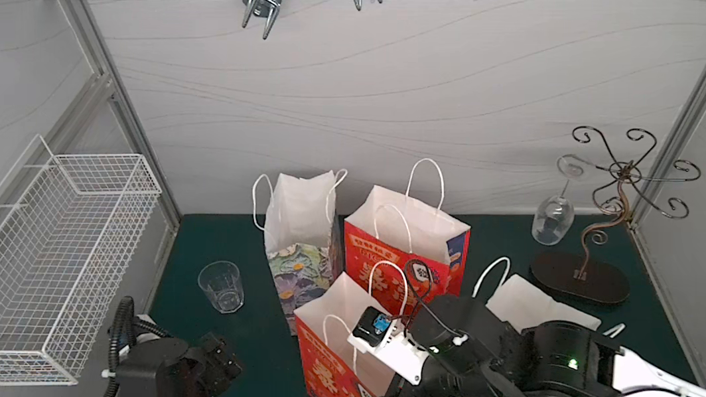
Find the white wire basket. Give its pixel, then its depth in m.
(27, 293), 0.697 m
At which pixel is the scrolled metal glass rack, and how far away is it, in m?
(597, 281), 1.086 m
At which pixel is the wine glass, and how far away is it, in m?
(553, 220), 0.945 m
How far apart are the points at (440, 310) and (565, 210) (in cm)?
56.4
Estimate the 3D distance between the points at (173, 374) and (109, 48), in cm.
74.3
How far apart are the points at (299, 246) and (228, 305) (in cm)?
30.7
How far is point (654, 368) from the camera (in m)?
0.43
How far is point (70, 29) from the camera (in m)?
0.87
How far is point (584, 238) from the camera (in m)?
1.02
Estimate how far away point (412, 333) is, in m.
0.46
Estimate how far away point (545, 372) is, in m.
0.42
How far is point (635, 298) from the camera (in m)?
1.08
